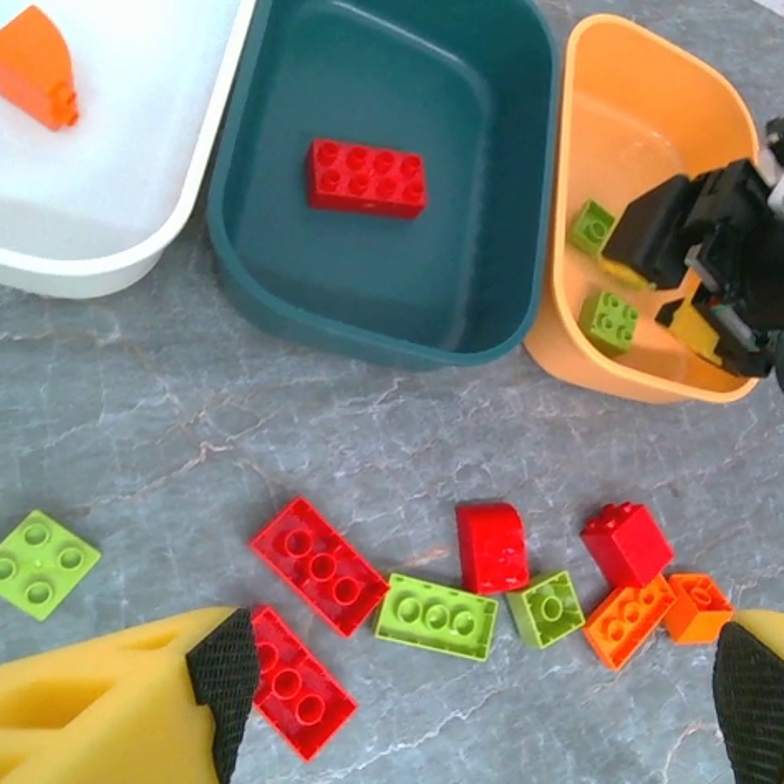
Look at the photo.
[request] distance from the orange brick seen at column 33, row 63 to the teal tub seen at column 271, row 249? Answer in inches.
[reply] The distance is about 4.9 in.
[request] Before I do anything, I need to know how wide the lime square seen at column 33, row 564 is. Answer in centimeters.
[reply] Just about 3.2 cm.
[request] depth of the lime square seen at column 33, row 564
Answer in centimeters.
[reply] Maybe 25.5 cm.
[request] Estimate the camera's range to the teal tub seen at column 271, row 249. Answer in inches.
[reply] Roughly 13.5 in.
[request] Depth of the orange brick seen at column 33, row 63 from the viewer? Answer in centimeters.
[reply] Approximately 28.0 cm.
